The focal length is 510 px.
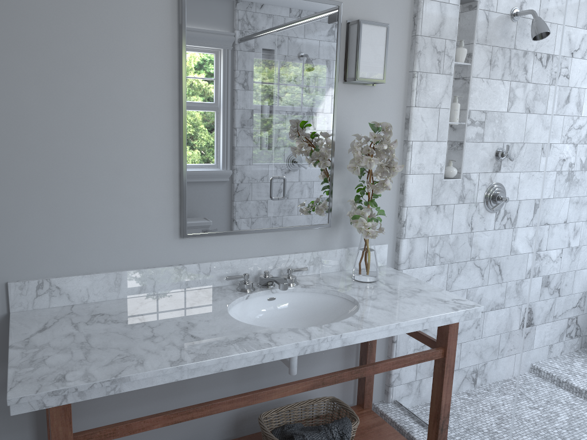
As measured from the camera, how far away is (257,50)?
2.02 metres

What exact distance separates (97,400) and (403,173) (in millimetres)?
1692

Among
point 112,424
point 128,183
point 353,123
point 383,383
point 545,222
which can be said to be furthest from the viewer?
point 545,222

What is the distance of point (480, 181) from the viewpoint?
494 cm

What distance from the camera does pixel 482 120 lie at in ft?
17.0

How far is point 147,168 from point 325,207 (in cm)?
81

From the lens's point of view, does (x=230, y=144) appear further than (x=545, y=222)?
No

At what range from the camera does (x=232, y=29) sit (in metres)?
1.96

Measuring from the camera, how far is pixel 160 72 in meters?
1.89

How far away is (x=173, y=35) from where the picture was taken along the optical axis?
189 cm

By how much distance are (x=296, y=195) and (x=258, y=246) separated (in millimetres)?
278

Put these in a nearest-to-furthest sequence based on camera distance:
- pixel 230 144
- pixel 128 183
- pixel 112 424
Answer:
pixel 112 424 → pixel 128 183 → pixel 230 144

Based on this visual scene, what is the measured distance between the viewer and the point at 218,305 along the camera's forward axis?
192 cm

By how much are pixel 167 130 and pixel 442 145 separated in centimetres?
391

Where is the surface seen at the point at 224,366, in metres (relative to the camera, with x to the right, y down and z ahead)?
(-0.21, 0.44, 1.52)

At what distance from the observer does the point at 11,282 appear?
1.77 metres

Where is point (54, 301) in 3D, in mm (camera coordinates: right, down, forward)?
(-866, 296, 1844)

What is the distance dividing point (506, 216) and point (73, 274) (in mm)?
4011

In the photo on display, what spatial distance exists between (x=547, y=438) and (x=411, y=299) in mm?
2423

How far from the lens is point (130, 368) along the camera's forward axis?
56.1 inches

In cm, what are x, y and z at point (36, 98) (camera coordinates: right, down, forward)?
(-87, -41, 172)

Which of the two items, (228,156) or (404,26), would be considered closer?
(228,156)

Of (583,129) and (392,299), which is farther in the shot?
(583,129)
